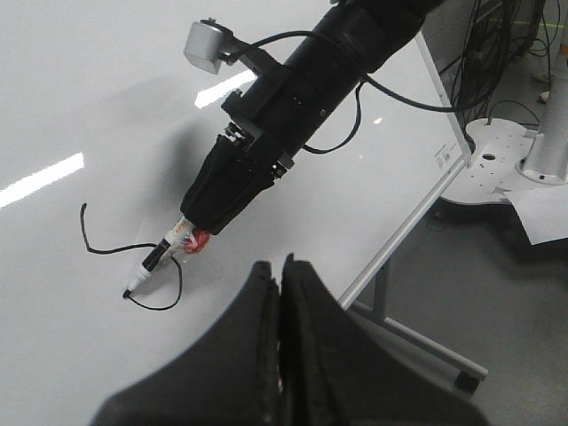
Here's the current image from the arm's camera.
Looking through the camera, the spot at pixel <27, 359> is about 32 centimeters away.
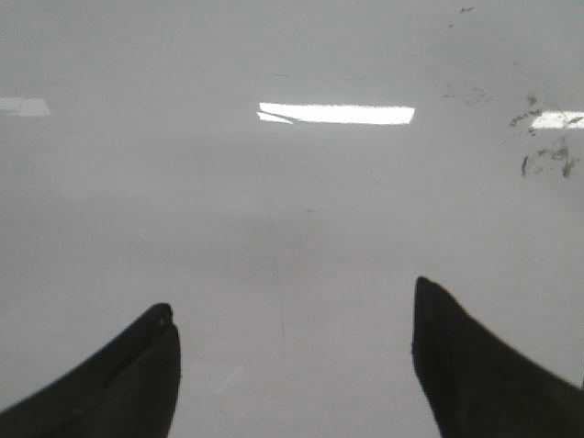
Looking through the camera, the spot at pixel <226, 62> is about 33 centimeters away.
